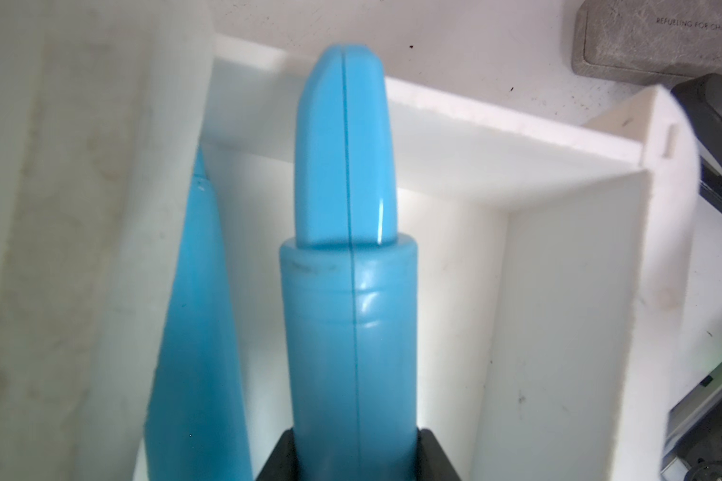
Tell me how to nudge the arm so it's aiming right at the microphone near column 348, row 305. Give it in cm. Roughly is fine.
left 0; up 5
For the gripper to line up with the grey case near column 674, row 28, what vertical move in the gripper's frame is needed? Give it in cm. Roughly is fine.
up 13
How far ahead, along the approach direction, is the grey case near column 674, row 28 from the gripper fingers? Give it in cm. Roughly is fine.
27
